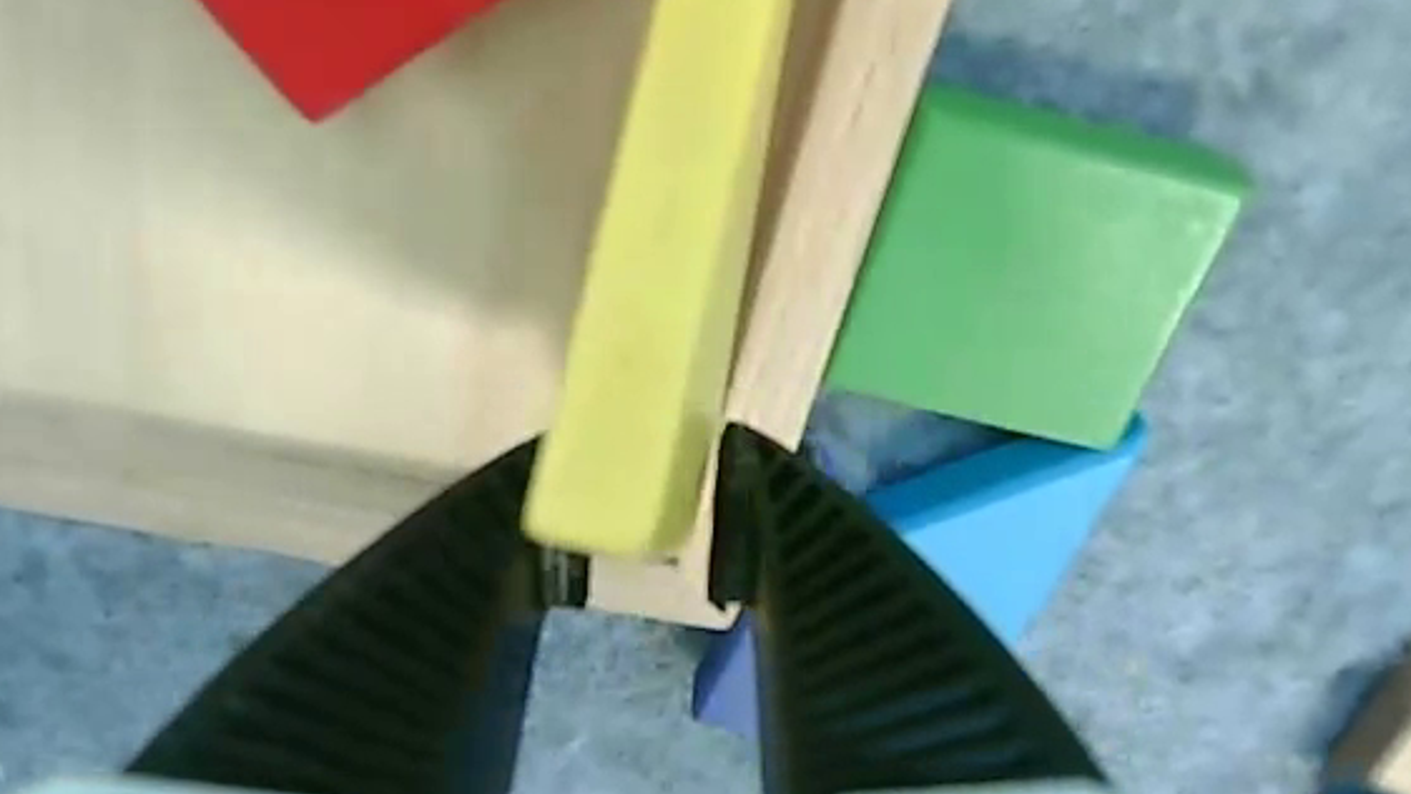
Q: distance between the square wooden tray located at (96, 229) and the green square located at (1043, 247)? Estimated: 105 millimetres.
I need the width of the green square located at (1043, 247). roughly 34 millimetres
